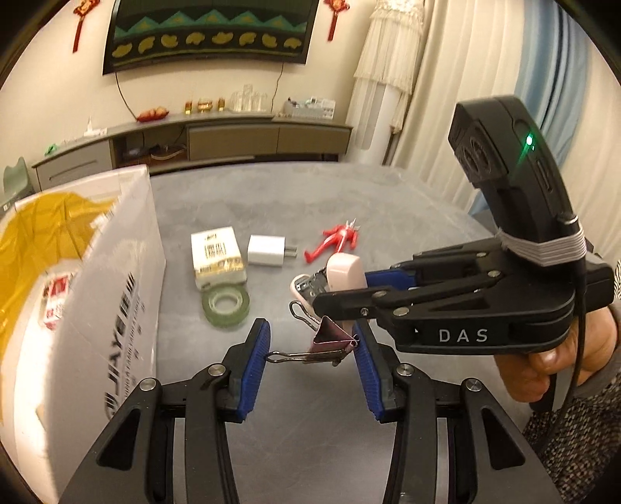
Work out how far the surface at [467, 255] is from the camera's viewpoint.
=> That's 13.0 cm.
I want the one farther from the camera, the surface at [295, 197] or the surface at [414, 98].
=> The farther one is the surface at [414, 98].
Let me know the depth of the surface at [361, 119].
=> It's roughly 159.1 cm from the lens.
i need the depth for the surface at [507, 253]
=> Depth: 10.3 cm.
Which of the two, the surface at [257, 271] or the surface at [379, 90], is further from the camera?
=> The surface at [379, 90] sits farther back.
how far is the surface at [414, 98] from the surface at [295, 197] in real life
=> Best guess: 181.7 cm.
